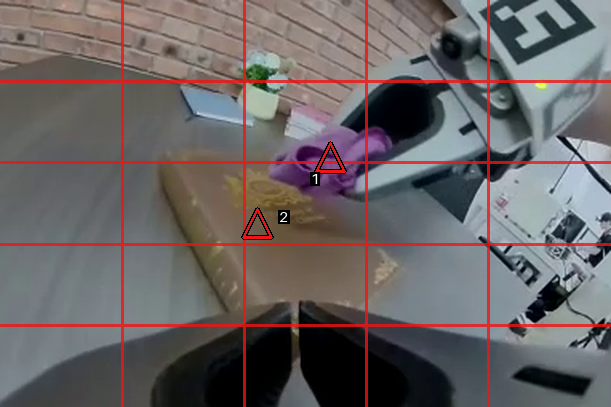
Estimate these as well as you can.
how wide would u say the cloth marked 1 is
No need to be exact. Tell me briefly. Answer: Approximately 5 cm.
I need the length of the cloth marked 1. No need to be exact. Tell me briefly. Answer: Around 8 cm, longest side.
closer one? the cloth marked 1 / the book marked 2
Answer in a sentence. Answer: It's the cloth.
